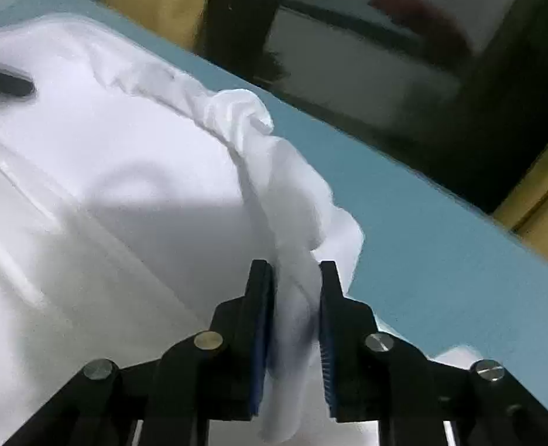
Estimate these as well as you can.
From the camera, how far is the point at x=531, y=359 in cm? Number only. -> 21.0
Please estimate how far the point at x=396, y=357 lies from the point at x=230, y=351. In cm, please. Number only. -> 3.7
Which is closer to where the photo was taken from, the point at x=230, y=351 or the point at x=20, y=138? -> point at x=230, y=351
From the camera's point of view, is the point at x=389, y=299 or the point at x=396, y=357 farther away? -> point at x=389, y=299
